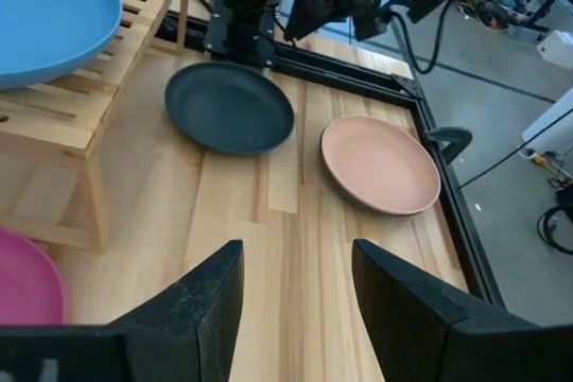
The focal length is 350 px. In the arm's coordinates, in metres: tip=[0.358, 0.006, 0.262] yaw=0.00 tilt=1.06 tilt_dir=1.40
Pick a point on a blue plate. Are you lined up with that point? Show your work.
Blue plate: at (9, 42)
Going straight down, the gripper lands: below the image
Offset right in the image ~ -0.189 m
Offset up in the image ~ 0.194 m
Image right, in the arm's axes = (cos(yaw), sin(yaw)) = (cos(0.00), sin(0.00)) = (1.000, 0.000)
Image up, in the arm's axes = (-sin(yaw), cos(yaw)) = (0.000, 1.000)
Move = offset right * image right + offset up * image up = -0.189 * (1.000, 0.000) + 0.194 * (0.000, 1.000) = (-0.189, 0.194) m
Target = tip + move = (0.358, 0.006) + (-0.189, 0.194) = (0.169, 0.200) m
Distance to move = sqrt((-0.189)**2 + 0.194**2) = 0.271 m
Lined up (within 0.02 m)? 0.271 >= 0.02, so no
